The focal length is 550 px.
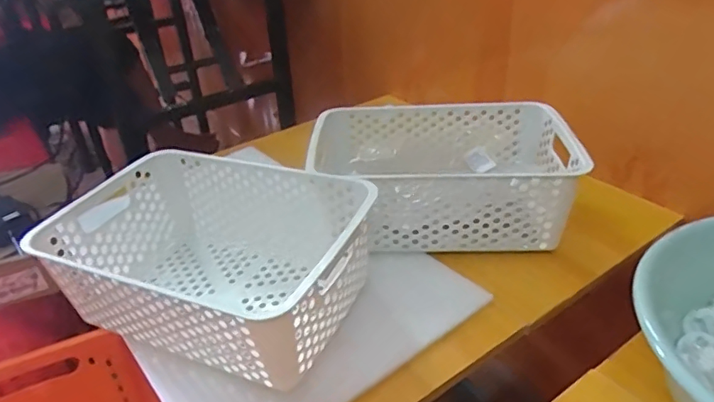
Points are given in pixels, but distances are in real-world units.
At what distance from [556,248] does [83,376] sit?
74.8cm

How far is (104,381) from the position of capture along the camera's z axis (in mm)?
897

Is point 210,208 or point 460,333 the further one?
point 210,208

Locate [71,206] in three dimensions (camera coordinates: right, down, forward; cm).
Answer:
(-29.8, 0.6, 57.0)

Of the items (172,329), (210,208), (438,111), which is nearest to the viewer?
(172,329)

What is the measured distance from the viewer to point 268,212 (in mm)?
642

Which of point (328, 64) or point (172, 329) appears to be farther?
point (328, 64)

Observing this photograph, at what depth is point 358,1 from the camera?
125.0 centimetres

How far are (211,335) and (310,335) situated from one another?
85mm

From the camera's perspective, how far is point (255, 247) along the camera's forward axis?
2.146ft

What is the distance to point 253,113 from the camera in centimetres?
201.4

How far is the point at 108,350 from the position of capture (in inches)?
34.34

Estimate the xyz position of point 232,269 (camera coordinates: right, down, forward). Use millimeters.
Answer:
(-149, 82, 653)

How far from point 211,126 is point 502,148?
128.4 cm

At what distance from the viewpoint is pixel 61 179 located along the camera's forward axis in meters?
1.089

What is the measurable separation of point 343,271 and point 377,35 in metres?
0.935

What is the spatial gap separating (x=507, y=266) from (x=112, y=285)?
41.2 cm

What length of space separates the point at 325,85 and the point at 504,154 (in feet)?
2.425

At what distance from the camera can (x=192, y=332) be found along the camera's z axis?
1.580ft

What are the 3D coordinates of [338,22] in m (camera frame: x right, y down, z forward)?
(-0.044, -0.426, 1.299)

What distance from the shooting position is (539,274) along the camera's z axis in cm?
60.5

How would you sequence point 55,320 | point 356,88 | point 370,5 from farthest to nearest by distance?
1. point 356,88
2. point 370,5
3. point 55,320

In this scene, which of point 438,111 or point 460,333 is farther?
point 438,111
